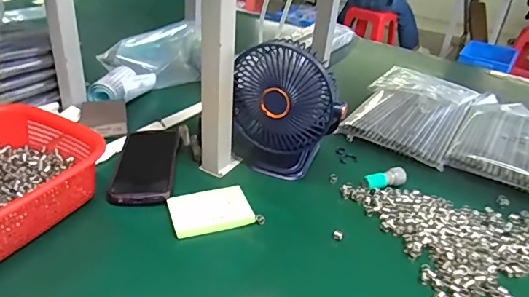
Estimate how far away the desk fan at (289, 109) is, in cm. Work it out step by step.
Edge pixels: (289, 39), (289, 180)
Actual size ~ 19.5 cm
Apparent size = 180 - 39 = 141 px
Focal length ~ 430 px
Distance = focal length * actual size / apparent size = 430 * 19.5 / 141 = 59.5 cm
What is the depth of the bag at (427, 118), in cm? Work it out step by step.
Edge pixels: (337, 132), (497, 100)
Actual size ~ 30.8 cm
Apparent size = sqrt((497 - 337)**2 + (132 - 100)**2) = 163 px
Distance = focal length * actual size / apparent size = 430 * 30.8 / 163 = 81.3 cm
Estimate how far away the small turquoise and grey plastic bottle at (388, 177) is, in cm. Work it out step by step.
Edge pixels: (367, 185), (406, 173)
Actual size ~ 5.8 cm
Apparent size = sqrt((406 - 367)**2 + (185 - 173)**2) = 41 px
Distance = focal length * actual size / apparent size = 430 * 5.8 / 41 = 60.8 cm
